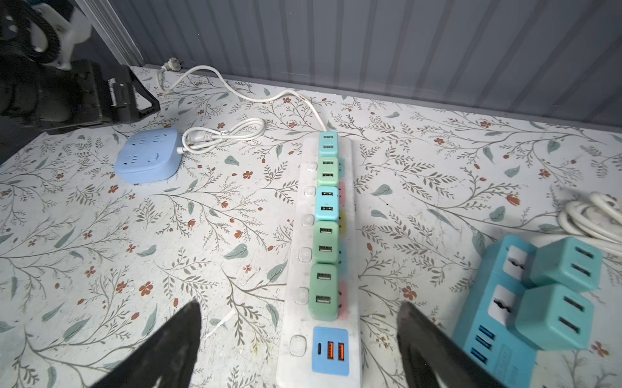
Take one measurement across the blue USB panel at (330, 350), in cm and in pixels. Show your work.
Physical span: about 3.3 cm
Endpoints: (313, 350), (348, 352)
Span in the image = sqrt((348 - 313)^2 + (352 - 350)^2) = 35 px
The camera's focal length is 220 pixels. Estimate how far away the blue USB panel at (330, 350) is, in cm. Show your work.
Depth = focal length * physical span / span in the image = 220 * 3.3 / 35 = 20.7 cm
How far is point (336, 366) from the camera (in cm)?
19.9
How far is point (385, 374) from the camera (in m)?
0.217
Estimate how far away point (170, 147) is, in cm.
37.8
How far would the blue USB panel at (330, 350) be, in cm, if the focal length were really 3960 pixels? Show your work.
Depth = focal length * physical span / span in the image = 3960 * 3.3 / 35 = 373.4 cm
